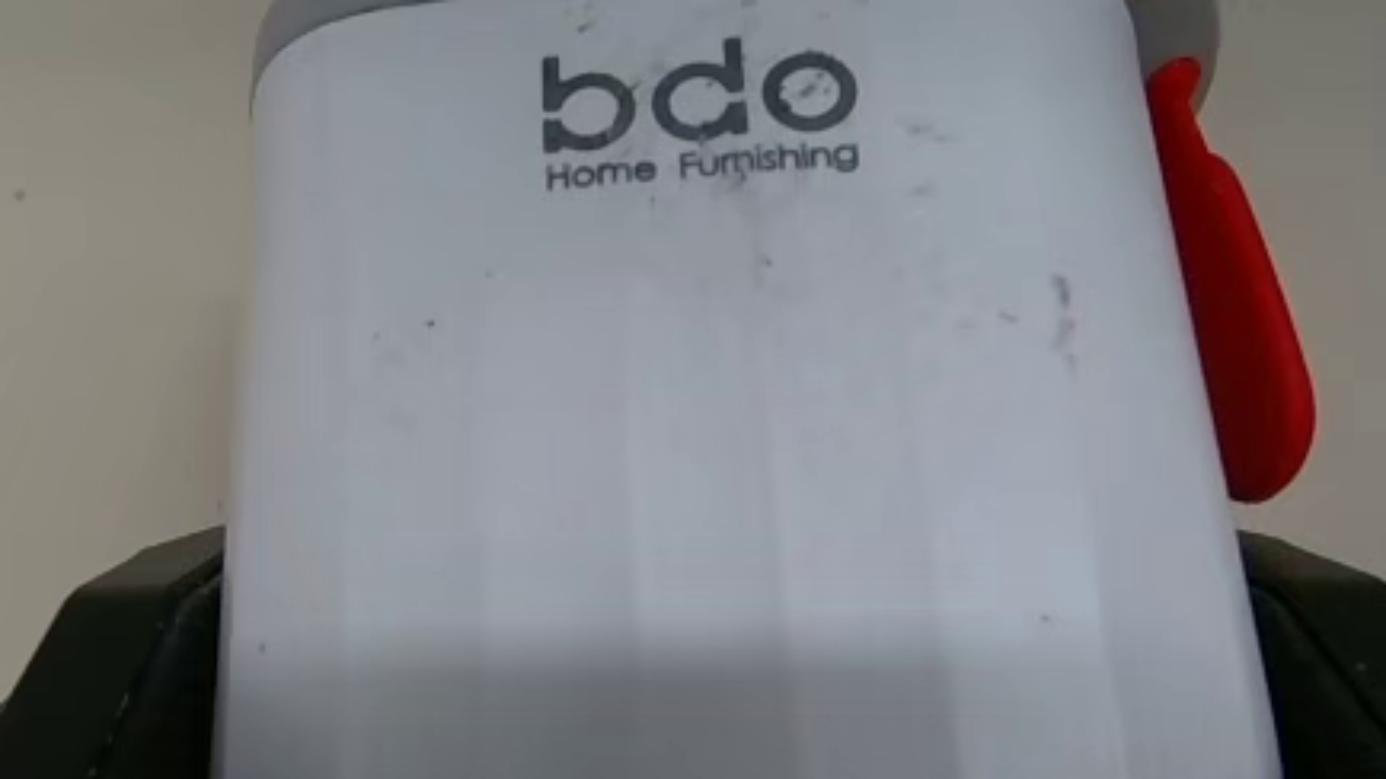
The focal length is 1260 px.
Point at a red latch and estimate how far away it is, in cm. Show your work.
Location: (1234, 327)
Edges: (1190, 60), (1282, 491)
Span in pixels = √((1282 - 1190)² + (491 - 60)²) = 441 px
Real span ≈ 3.3 cm
Distance = focal length × real span / span in pixels = 1260 × 3.3 / 441 = 9.4 cm
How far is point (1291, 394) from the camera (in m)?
0.09
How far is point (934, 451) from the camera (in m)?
0.07
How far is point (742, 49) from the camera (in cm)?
7.8
